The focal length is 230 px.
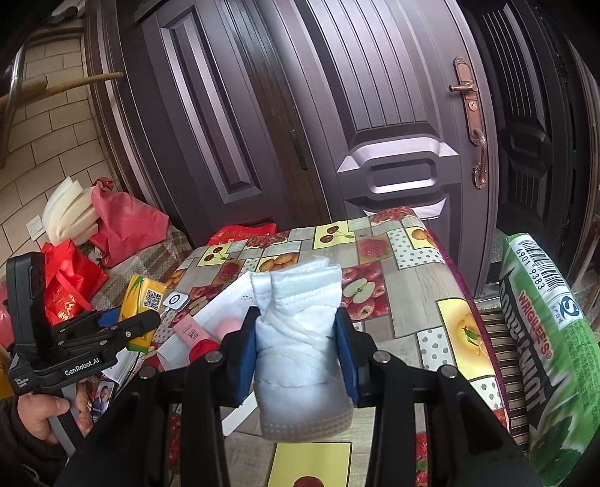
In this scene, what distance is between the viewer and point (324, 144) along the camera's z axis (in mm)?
800

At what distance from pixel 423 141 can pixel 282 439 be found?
939 millimetres

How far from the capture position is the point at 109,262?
66.6 centimetres

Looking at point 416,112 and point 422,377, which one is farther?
point 416,112

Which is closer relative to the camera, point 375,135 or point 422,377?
point 422,377

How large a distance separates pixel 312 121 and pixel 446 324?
778mm

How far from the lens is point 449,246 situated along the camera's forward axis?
91.3 centimetres

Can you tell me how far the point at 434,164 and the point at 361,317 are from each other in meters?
0.71

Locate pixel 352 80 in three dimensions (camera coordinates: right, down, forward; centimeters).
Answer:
(19.4, -61.4, 63.8)

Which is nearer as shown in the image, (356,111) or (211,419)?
(211,419)

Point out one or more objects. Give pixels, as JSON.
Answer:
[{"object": "green pillow", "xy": [544, 356]}]

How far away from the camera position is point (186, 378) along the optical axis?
0.06 m

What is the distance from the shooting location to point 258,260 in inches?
26.03

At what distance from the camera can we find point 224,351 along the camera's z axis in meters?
0.08

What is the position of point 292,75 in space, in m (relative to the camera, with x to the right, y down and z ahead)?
(-0.021, -0.652, 0.665)

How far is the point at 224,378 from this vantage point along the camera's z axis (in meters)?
0.07

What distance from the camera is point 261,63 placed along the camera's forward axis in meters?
0.56

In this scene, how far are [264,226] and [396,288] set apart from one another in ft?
2.45
